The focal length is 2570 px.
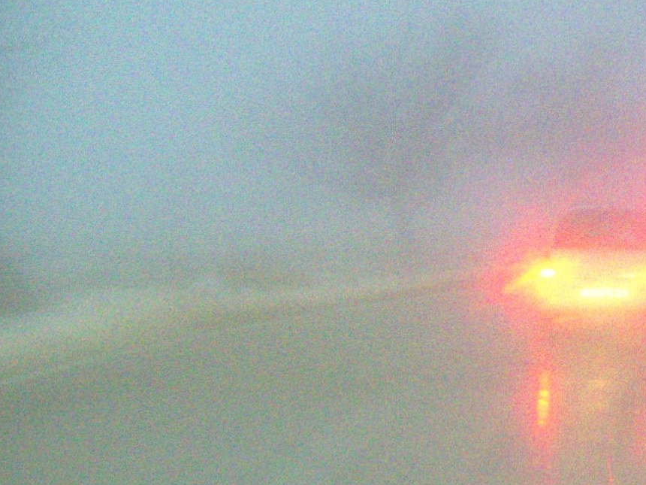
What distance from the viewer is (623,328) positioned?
2650 centimetres

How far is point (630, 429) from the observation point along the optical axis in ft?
86.9

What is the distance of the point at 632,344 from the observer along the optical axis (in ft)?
86.8

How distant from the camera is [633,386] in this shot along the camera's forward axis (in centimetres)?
2648

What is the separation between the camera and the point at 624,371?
87.0ft

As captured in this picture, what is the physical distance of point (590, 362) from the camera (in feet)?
87.4
